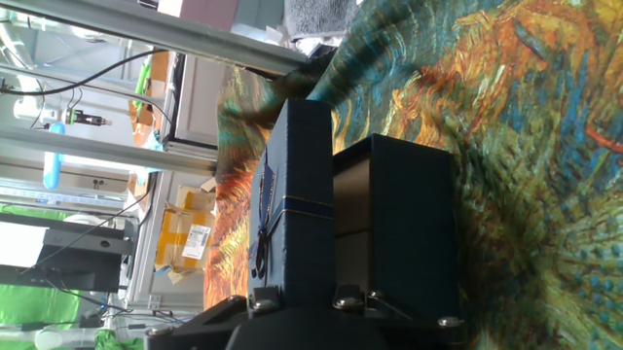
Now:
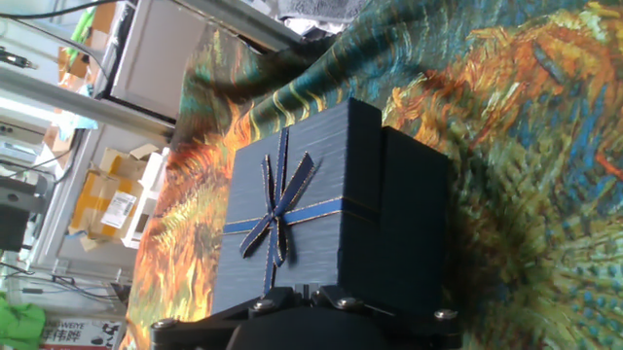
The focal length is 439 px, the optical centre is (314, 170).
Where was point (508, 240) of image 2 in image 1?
[512, 230]
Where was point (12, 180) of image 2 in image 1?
[103, 228]
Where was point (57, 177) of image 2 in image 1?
[140, 219]
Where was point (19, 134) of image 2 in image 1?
[109, 185]
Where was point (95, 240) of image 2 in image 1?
[181, 273]
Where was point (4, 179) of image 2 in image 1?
[96, 228]
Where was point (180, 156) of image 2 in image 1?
[226, 186]
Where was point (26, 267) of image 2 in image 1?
[125, 306]
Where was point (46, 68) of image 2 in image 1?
[119, 122]
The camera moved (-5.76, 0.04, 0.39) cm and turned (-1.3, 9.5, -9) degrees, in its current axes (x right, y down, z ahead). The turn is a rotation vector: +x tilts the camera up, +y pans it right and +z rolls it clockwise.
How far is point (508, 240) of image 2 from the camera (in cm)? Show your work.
Match in image 1: (512, 230)
Lens distortion: small
Corrected for the turn = (512, 230) rotated by (1.3, -9.5, 9) degrees = (419, 240)
Disparity in x = 419 - 508 = -89 px
Pixels from centre = 419 - 314 = 105 px
Depth = (focal length * move right - pixels from centre * move ahead) / disparity = (439 * (-5.76) - 105 * 0.39) / (-89) = (-2528.64 - 40.95) / (-89) = -2569.59 / (-89) = 28.9 cm
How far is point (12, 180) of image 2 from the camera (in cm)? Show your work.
Match in image 1: (103, 228)
Lens distortion: small
Corrected for the turn = (103, 228) rotated by (1.3, -9.5, 9) degrees = (-1, 180)
Disparity in x = -1 - 12 = -13 px
Pixels from centre = -1 - 314 = -315 px
Depth = (focal length * move right - pixels from centre * move ahead) / disparity = (439 * (-5.76) - (-315) * 0.39) / (-13) = (-2528.64 - (-122.85)) / (-13) = -2405.79 / (-13) = 185.1 cm
